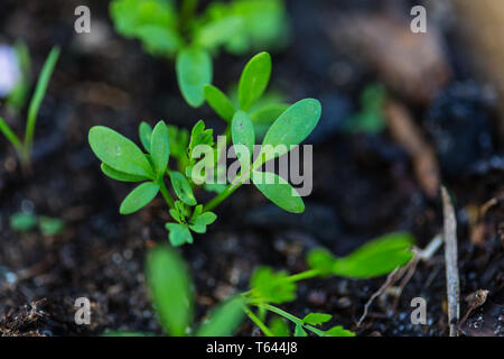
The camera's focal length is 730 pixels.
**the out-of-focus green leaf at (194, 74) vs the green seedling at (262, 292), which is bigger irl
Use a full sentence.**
In reality, between the out-of-focus green leaf at (194, 74) and the green seedling at (262, 292), the bigger object is the green seedling.

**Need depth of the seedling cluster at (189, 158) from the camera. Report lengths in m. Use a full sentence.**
The scene depth at the seedling cluster at (189, 158) is 0.133 metres.

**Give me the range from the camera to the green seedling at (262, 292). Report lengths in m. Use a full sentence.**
The green seedling at (262, 292) lies at roughly 0.128 metres from the camera.

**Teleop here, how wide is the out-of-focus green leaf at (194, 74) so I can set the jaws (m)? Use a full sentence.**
The width of the out-of-focus green leaf at (194, 74) is 0.007 metres.

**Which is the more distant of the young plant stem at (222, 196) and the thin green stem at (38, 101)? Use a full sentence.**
Looking at the young plant stem at (222, 196) and the thin green stem at (38, 101), the one further back is the thin green stem.

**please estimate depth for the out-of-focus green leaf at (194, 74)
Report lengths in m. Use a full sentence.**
The out-of-focus green leaf at (194, 74) has a depth from the camera of 0.153 metres.

